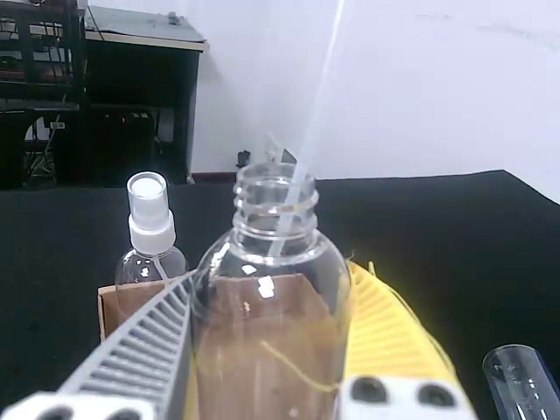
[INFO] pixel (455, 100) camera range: 816 mm.
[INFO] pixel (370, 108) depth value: 1039 mm.
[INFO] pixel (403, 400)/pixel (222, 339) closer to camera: Pixel (403, 400).
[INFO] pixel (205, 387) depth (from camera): 99 mm.
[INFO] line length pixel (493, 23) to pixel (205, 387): 854 mm.
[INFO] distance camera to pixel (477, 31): 762 mm.
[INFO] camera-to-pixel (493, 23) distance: 734 mm.
